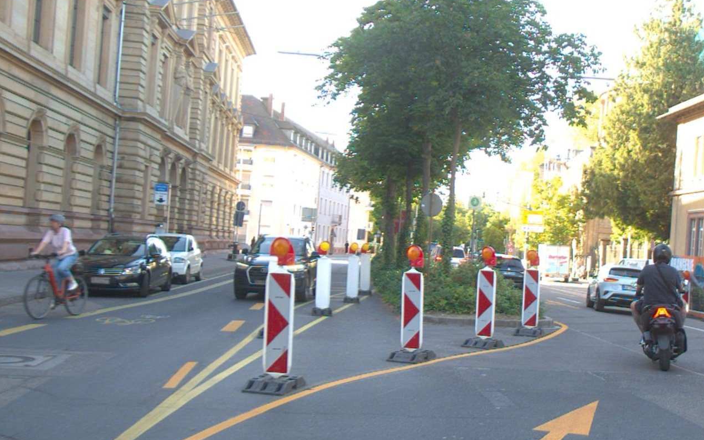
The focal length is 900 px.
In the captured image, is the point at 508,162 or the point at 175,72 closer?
the point at 508,162

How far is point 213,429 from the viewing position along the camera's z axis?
23.9ft

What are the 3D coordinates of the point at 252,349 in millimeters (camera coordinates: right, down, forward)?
(-1376, 1717, 12589)

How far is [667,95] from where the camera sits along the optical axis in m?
55.2

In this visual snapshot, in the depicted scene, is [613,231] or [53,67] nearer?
[53,67]

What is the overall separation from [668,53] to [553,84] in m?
39.2

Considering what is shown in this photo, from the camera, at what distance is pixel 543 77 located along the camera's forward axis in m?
19.5

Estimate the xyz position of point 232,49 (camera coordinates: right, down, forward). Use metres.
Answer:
(-9.01, -12.29, 68.72)

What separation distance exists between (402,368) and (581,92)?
36.6 ft

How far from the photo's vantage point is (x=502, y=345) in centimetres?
1398

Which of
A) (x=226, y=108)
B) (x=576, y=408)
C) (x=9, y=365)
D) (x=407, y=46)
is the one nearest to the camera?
(x=576, y=408)

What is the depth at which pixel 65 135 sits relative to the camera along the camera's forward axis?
29.7 m

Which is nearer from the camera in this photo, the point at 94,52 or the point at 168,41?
the point at 94,52

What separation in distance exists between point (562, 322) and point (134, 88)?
22583 mm

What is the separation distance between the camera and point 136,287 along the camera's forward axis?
2177 cm

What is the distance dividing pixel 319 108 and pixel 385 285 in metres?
13.6

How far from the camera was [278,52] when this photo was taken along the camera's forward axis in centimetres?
3535

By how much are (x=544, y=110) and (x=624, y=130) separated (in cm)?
3537

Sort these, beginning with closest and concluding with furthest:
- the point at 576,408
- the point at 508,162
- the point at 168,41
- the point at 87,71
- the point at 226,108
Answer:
the point at 576,408, the point at 87,71, the point at 508,162, the point at 168,41, the point at 226,108

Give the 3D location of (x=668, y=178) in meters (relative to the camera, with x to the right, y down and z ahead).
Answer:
(19.48, -2.42, 54.49)

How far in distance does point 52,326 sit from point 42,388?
6.04m

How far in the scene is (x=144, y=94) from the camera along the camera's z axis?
122 feet

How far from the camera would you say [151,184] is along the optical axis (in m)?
38.7
